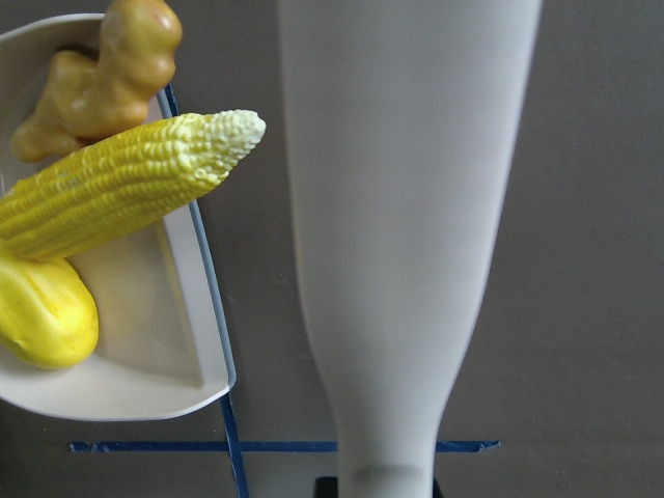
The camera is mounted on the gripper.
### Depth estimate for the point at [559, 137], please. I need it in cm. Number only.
30.5

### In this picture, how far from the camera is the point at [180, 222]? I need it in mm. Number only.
355

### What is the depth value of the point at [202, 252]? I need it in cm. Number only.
36.3

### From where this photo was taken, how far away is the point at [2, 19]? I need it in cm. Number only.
33.4

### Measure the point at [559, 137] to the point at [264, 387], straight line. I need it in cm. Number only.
28.4

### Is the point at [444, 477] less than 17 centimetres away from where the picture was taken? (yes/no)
no

